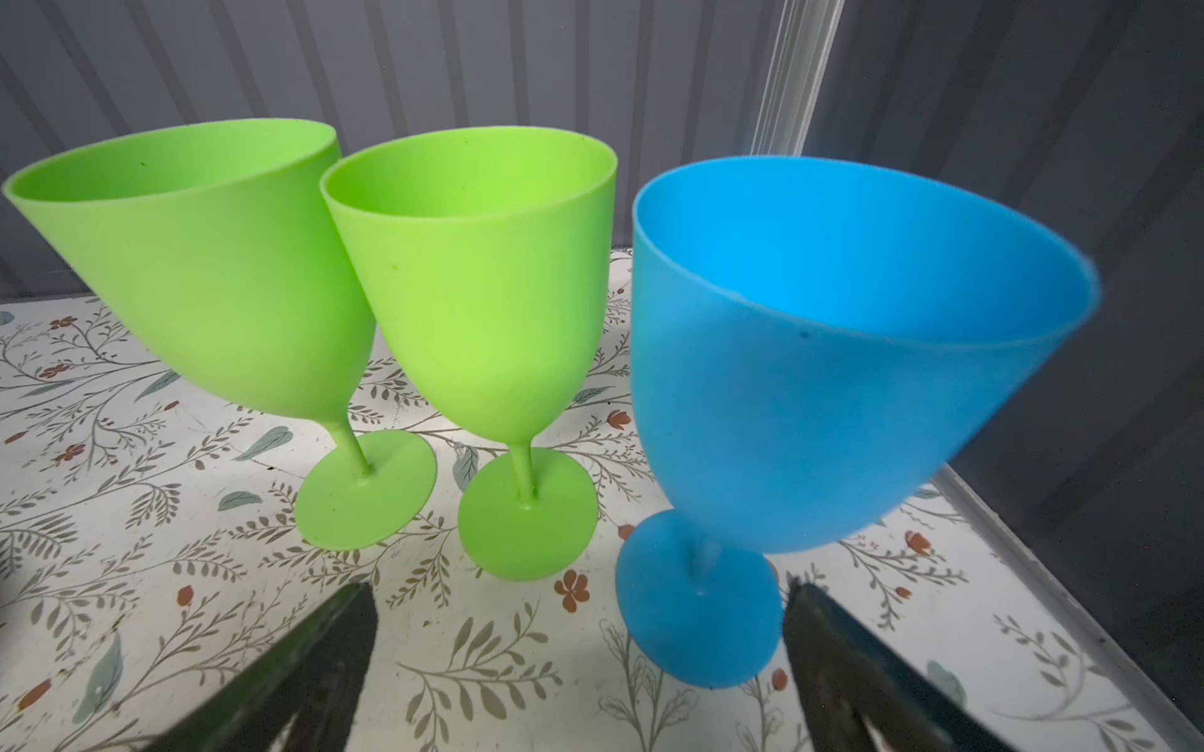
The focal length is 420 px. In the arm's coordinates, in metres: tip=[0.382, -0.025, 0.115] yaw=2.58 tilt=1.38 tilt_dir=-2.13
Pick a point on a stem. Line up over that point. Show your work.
Stem: pixel (340, 429)
Spot straight below the gripper: (581, 746)
Offset right in the picture ≈ -0.118 m
Offset up in the picture ≈ 0.099 m
Picture right, in the arm's axes = (cos(yaw), sin(yaw)) = (cos(2.58), sin(2.58)) = (-0.846, 0.533)
Picture up, in the arm's axes = (-sin(yaw), cos(yaw)) = (-0.533, -0.846)
Move = offset right × picture right + offset up × picture up = -0.118 × (-0.846, 0.533) + 0.099 × (-0.533, -0.846) = (0.047, -0.147) m
Target = tip + move = (0.382, -0.025) + (0.047, -0.147) = (0.429, -0.172) m
Length of the move = √(0.047² + (-0.147)²) = 0.154 m
Already lined up (within 0.02 m)? 0.154 ≥ 0.02, so no
